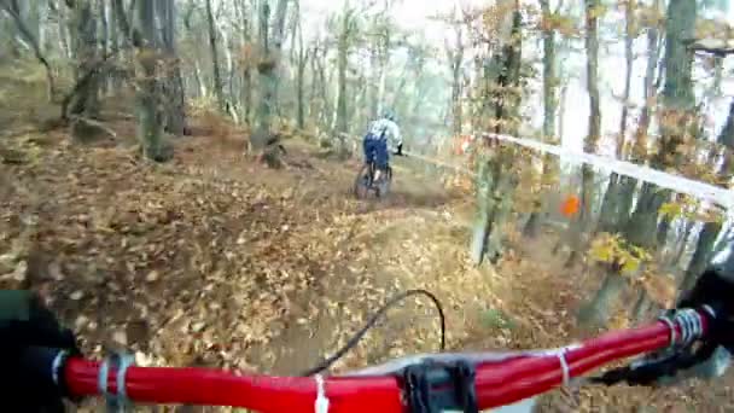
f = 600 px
> What depth would a depth sensor at the camera report for the yellow foliage near <618, 252>, in m?
4.77 metres
